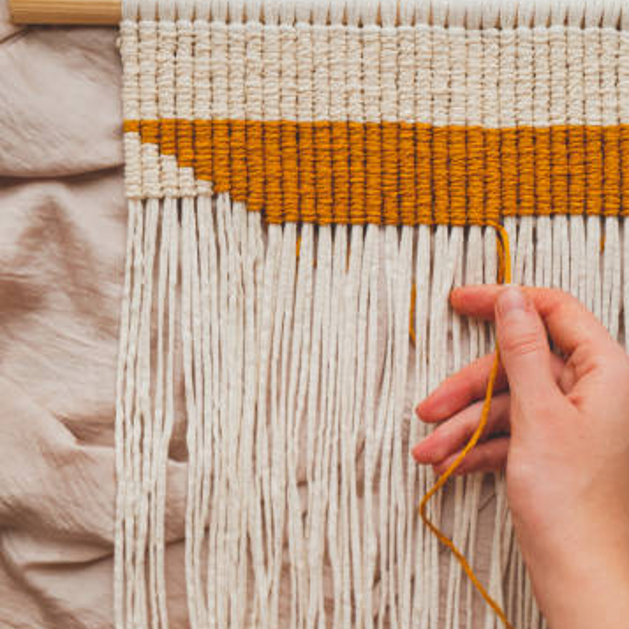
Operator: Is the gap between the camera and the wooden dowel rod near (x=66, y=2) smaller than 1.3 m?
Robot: yes
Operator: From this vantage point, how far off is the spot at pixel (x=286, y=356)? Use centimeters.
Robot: 58.4 cm
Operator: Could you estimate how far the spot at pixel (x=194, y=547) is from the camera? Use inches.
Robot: 22.7 in
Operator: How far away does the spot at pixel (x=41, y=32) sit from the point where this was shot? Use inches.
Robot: 23.5 in
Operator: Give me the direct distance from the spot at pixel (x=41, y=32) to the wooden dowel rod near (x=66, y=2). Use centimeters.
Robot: 2.7 cm
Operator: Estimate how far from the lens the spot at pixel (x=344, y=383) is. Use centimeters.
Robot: 58.4 cm
